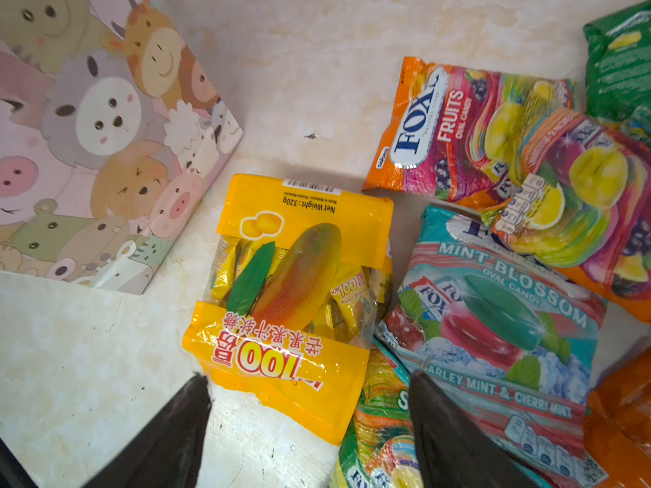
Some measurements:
Input: To stop the orange pouch at (x=462, y=110) from being pushed sideways into the yellow mango pouch at (x=275, y=344), which side of the orange pouch at (x=462, y=110) should a stopper go on, left or right, as the camera sees it?
Output: left
Input: In a top-to-bottom list of what's in the photo, would the orange pouch at (x=462, y=110) be placed after the yellow mango pouch at (x=275, y=344)?
Output: no
Input: If the aim is to nudge the yellow mango pouch at (x=275, y=344) so it ends up further from the orange pouch at (x=462, y=110), should the gripper contact the yellow mango pouch at (x=275, y=344) on its left or right side from the camera's perspective?
Output: right
Input: If a waterline drawn on the image rose steadily from its bottom edge, which of the orange pouch at (x=462, y=110) or the yellow mango pouch at (x=275, y=344) would it reach first?
Output: the yellow mango pouch
